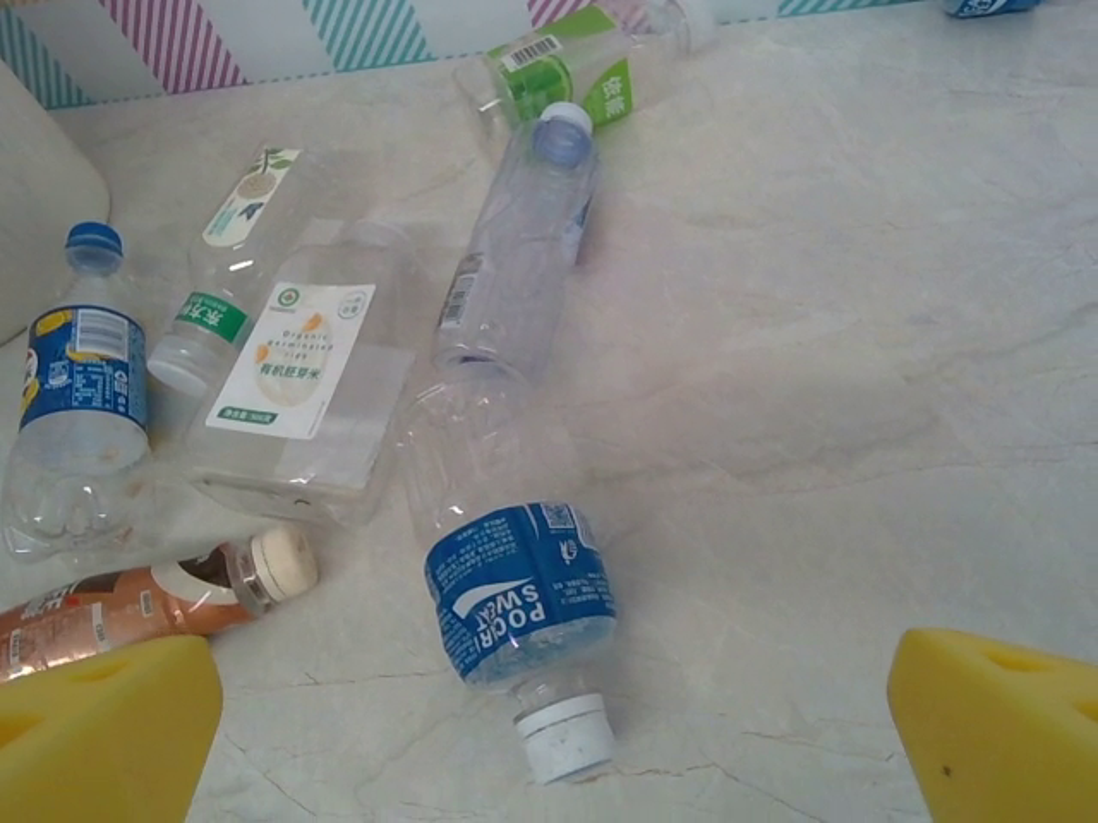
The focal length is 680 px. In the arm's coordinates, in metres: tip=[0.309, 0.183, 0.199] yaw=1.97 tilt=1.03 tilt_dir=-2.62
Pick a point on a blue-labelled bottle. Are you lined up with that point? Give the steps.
Blue-labelled bottle: at (517, 575)
Where the gripper would land if it went straight down: (655, 771)
Offset right in the picture ≈ -0.038 m
Offset up in the picture ≈ 0.057 m
Picture right, in the arm's axes = (cos(yaw), sin(yaw)) = (cos(1.97), sin(1.97)) = (-0.389, 0.921)
Picture up, in the arm's axes = (-sin(yaw), cos(yaw)) = (-0.921, -0.389)
Move = offset right × picture right + offset up × picture up = -0.038 × (-0.389, 0.921) + 0.057 × (-0.921, -0.389) = (-0.038, -0.057) m
Goal = tip + move = (0.309, 0.183) + (-0.038, -0.057) = (0.271, 0.126) m
Distance to move = √((-0.038)² + (-0.057)²) = 0.069 m
Lined up (within 0.02 m)? 0.069 ≥ 0.02, so no
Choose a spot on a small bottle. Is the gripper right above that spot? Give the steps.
Small bottle: at (74, 484)
Where the gripper would land if it went straight down: (655, 771)
Offset right in the picture ≈ -0.255 m
Offset up in the picture ≈ 0.119 m
Picture right, in the arm's axes = (cos(yaw), sin(yaw)) = (cos(1.97), sin(1.97)) = (-0.389, 0.921)
Picture up, in the arm's axes = (-sin(yaw), cos(yaw)) = (-0.921, -0.389)
Move = offset right × picture right + offset up × picture up = -0.255 × (-0.389, 0.921) + 0.119 × (-0.921, -0.389) = (-0.010, -0.281) m
Goal = tip + move = (0.309, 0.183) + (-0.010, -0.281) = (0.299, -0.098) m
Distance to move = √((-0.010)² + (-0.281)²) = 0.281 m
Lined up (within 0.02 m)? 0.281 ≥ 0.02, so no
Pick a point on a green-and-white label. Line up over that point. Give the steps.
Green-and-white label: at (567, 60)
Where the gripper would land if it went straight down: (655, 771)
Offset right in the picture ≈ -0.013 m
Offset up in the picture ≈ 0.358 m
Picture right, in the arm's axes = (cos(yaw), sin(yaw)) = (cos(1.97), sin(1.97)) = (-0.389, 0.921)
Picture up, in the arm's axes = (-sin(yaw), cos(yaw)) = (-0.921, -0.389)
Move = offset right × picture right + offset up × picture up = -0.013 × (-0.389, 0.921) + 0.358 × (-0.921, -0.389) = (-0.325, -0.151) m
Goal = tip + move = (0.309, 0.183) + (-0.325, -0.151) = (-0.016, 0.032) m
Distance to move = √((-0.325)² + (-0.151)²) = 0.358 m
Lined up already (within 0.02 m)? 0.358 ≥ 0.02, so no
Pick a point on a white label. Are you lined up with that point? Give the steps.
White label: at (283, 378)
Where the gripper would land if it went straight down: (655, 771)
Offset right in the picture ≈ -0.155 m
Offset up in the picture ≈ 0.163 m
Picture right, in the arm's axes = (cos(yaw), sin(yaw)) = (cos(1.97), sin(1.97)) = (-0.389, 0.921)
Picture up, in the arm's axes = (-sin(yaw), cos(yaw)) = (-0.921, -0.389)
Move = offset right × picture right + offset up × picture up = -0.155 × (-0.389, 0.921) + 0.163 × (-0.921, -0.389) = (-0.090, -0.206) m
Goal = tip + move = (0.309, 0.183) + (-0.090, -0.206) = (0.219, -0.023) m
Distance to move = √((-0.090)² + (-0.206)²) = 0.225 m
Lined up (within 0.02 m)? 0.225 ≥ 0.02, so no
